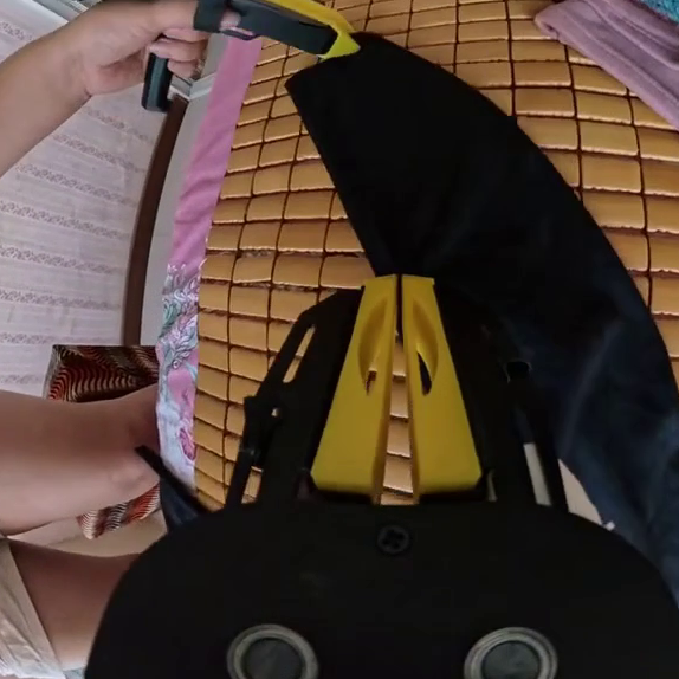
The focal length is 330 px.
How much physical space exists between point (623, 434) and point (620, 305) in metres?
0.075

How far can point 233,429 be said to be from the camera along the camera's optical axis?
29.0 centimetres

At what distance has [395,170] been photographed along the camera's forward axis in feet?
0.651

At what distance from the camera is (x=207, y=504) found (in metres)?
0.320

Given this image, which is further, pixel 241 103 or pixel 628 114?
pixel 241 103

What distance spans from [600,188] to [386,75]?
17.6 centimetres

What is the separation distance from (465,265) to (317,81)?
0.647 ft

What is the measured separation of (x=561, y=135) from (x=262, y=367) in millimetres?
277

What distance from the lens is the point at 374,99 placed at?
0.658 ft

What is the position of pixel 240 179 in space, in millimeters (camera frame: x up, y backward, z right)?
(143, -279, -96)

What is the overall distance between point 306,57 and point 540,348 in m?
0.322

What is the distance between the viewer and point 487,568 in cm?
4.3

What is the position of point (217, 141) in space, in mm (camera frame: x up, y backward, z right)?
(203, -304, -140)

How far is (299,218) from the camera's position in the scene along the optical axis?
0.802ft

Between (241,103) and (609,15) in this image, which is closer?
(609,15)

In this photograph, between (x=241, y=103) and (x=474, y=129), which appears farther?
(x=241, y=103)

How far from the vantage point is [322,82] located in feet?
0.714

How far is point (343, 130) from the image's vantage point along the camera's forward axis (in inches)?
8.36

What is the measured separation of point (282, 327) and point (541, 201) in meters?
0.202

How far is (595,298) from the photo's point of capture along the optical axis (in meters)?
0.149

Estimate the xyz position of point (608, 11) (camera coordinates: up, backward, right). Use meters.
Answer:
(0.233, -0.105, 0.191)
